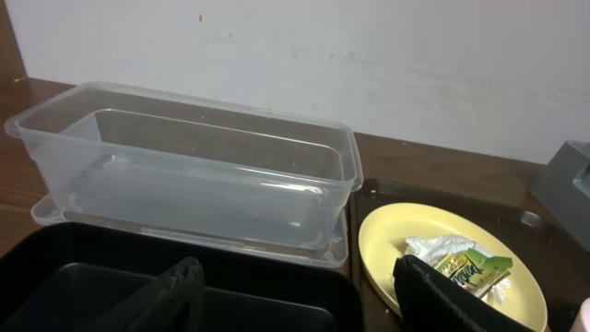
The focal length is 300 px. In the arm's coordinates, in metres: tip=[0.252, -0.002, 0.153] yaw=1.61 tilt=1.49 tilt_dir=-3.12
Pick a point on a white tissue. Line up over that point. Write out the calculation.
White tissue: at (427, 248)
Where the gripper would land: below the image
Offset right in the image ≈ 0.172 m
Offset up in the image ≈ 0.170 m
Image right, in the arm's axes = (cos(yaw), sin(yaw)) = (cos(1.61), sin(1.61)) = (-0.039, 0.999)
Image up, in the arm's axes = (-sin(yaw), cos(yaw)) = (-0.999, -0.039)
Move = offset right * image right + offset up * image up = 0.172 * (-0.039, 0.999) + 0.170 * (-0.999, -0.039) = (-0.177, 0.165) m
Target = tip + move = (0.252, -0.002) + (-0.177, 0.165) = (0.075, 0.163) m
Length of the move = sqrt((-0.177)^2 + 0.165^2) = 0.242 m
Lined up already (within 0.02 m)? 0.242 >= 0.02, so no
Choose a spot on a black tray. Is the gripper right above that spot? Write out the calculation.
Black tray: at (78, 266)
Where the gripper would land: below the image
Offset right in the image ≈ -0.166 m
Offset up in the image ≈ 0.116 m
Image right, in the arm's axes = (cos(yaw), sin(yaw)) = (cos(1.61), sin(1.61)) = (-0.039, 0.999)
Image up, in the arm's axes = (-sin(yaw), cos(yaw)) = (-0.999, -0.039)
Move = offset right * image right + offset up * image up = -0.166 * (-0.039, 0.999) + 0.116 * (-0.999, -0.039) = (-0.109, -0.170) m
Target = tip + move = (0.252, -0.002) + (-0.109, -0.170) = (0.143, -0.172) m
Length of the move = sqrt((-0.109)^2 + (-0.170)^2) = 0.202 m
Lined up (within 0.02 m)? 0.202 >= 0.02, so no
